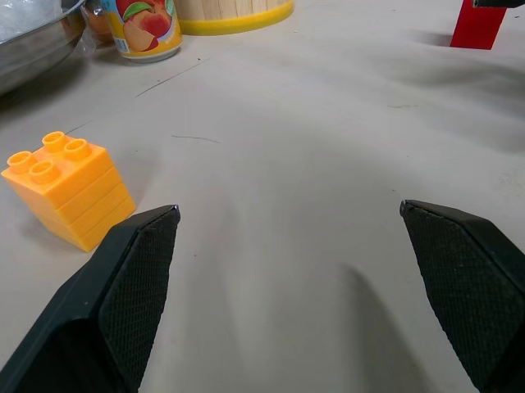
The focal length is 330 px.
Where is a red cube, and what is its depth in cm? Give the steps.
Position in the image: (477, 24)
Edges: (457, 21), (497, 33)
Size in the image = sqrt((497 - 457)^2 + (33 - 21)^2) = 42 px
Physical size ≈ 3.1 cm
Distance from the camera = focal length * physical size / size in the image = 330 * 3.1 / 42 = 24.4 cm
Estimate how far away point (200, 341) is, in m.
0.107
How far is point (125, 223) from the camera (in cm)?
8.2
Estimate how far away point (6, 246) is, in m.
0.148
